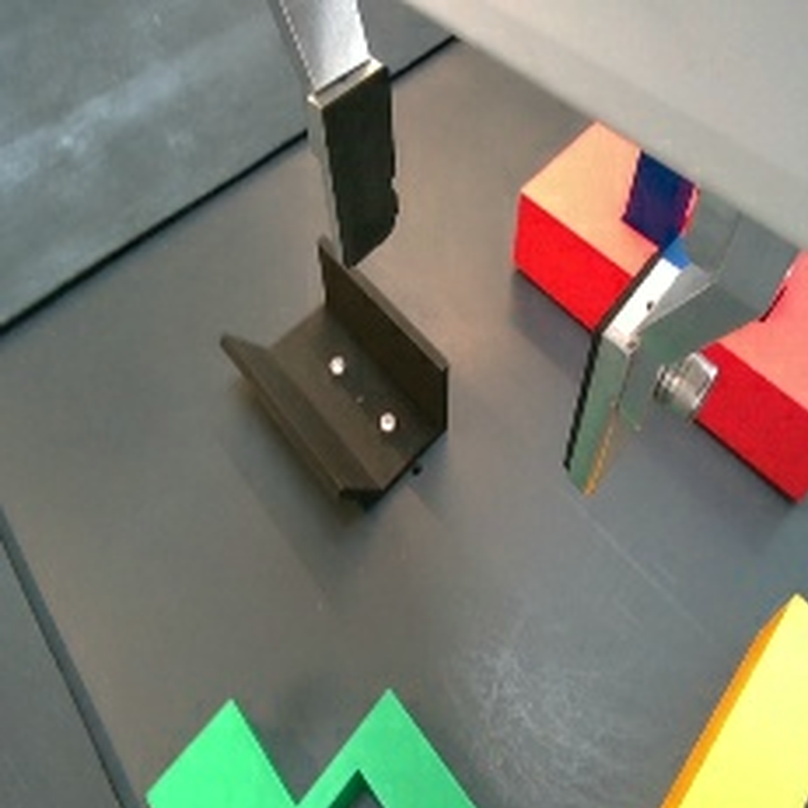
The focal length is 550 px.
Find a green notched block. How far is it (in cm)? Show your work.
Pixel: (302, 806)
Endpoints: (148, 794), (463, 794)
Apparent size = 463 - 148 = 315 px
Actual size ≈ 13.7 cm
Distance = focal length · actual size / apparent size = 550 · 13.7 / 315 = 23.9 cm
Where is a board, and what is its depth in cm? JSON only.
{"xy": [802, 369], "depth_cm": 31.3}
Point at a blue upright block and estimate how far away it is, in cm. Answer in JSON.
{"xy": [655, 201], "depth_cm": 34.5}
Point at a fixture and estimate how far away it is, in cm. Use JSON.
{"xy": [344, 386], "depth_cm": 36.6}
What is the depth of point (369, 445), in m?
0.35
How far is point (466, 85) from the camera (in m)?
0.54
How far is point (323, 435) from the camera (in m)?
0.33
